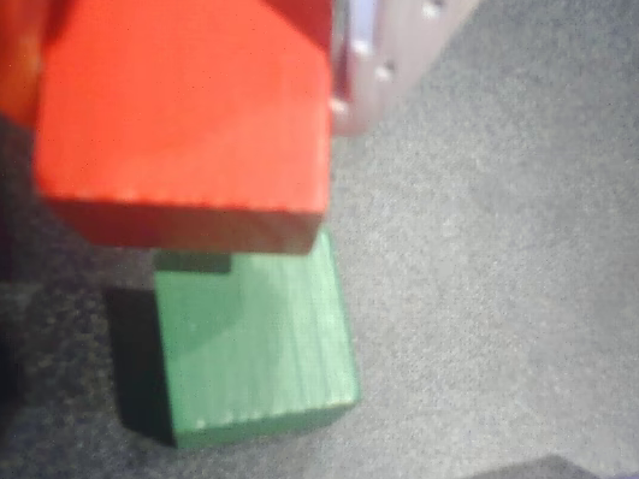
- Give me the direct distance from the spot at pixel <447, 382> to the spot at pixel <414, 191>. Measure in centimeters.
- 2.5cm.
- How far off is the green cube at <252, 350> from the spot at pixel <114, 449> in centimeters?
- 2.6cm.
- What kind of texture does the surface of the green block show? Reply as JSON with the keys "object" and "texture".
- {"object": "green block", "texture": "fine parallel lines like wood grain"}
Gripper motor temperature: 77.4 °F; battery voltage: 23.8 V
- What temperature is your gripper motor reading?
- My gripper motor is reading 77.4 °F.
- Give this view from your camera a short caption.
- Red and green blocks above grey flooring
- Any idea how far the spot at pixel <94, 343> is from the spot at pixel <0, 315> in centimeters?
- 1.2cm.
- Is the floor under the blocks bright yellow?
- No, it's grey.
- How far is it from the spot at pixel <544, 394> over to the spot at pixel <512, 388> in centimeters?
- 0.5cm.
